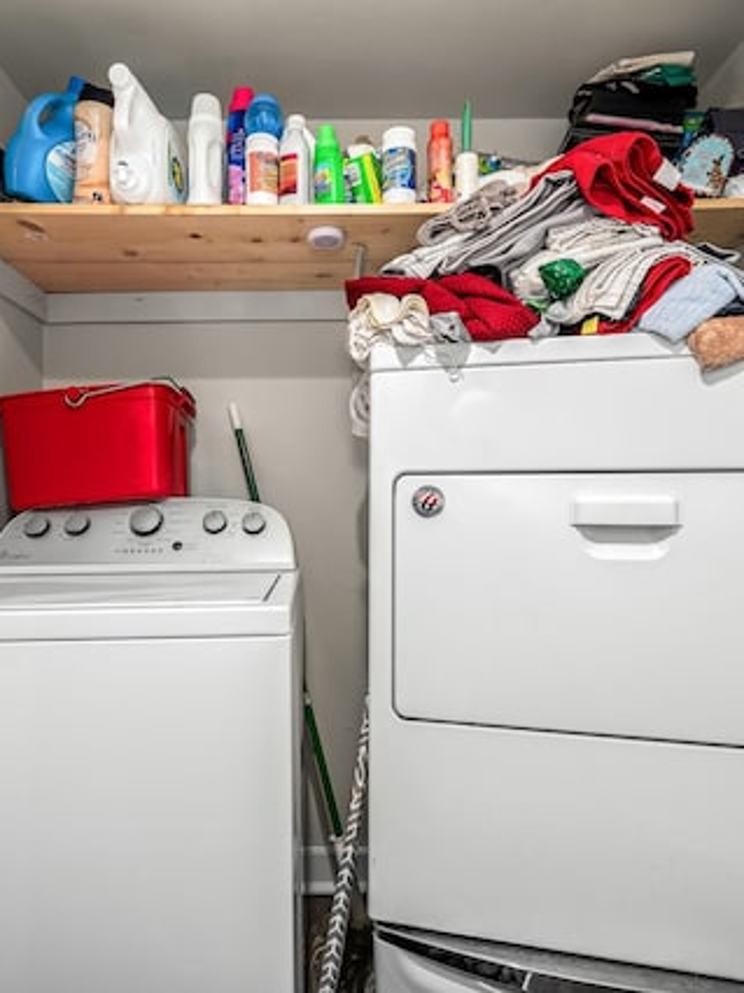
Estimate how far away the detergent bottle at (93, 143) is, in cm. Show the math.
Edges: (93, 83), (92, 204)
True size ≈ 28.3 cm
Size in pixels = √((93 − 92)² + (204 − 83)²) = 121 px
Focal length ≈ 600 px
Depth = focal length × true size ÷ size in pixels = 600 × 28.3 ÷ 121 = 140.3 cm
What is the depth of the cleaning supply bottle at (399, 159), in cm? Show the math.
Edges: (398, 125), (400, 204)
True size ≈ 19.1 cm
Size in pixels = √((400 − 398)² + (204 − 125)²) = 79 px
Depth = focal length × true size ÷ size in pixels = 600 × 19.1 ÷ 79 = 145.1 cm
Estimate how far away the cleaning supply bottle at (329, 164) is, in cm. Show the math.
Edges: (325, 124), (330, 204)
True size ≈ 19.4 cm
Size in pixels = √((330 − 325)² + (204 − 124)²) = 80 px
Depth = focal length × true size ÷ size in pixels = 600 × 19.4 ÷ 80 = 145.5 cm
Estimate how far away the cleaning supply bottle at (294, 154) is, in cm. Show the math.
Edges: (297, 113), (294, 205)
True size ≈ 22.0 cm
Size in pixels = √((297 − 294)² + (205 − 113)²) = 92 px
Depth = focal length × true size ÷ size in pixels = 600 × 22.0 ÷ 92 = 143.5 cm
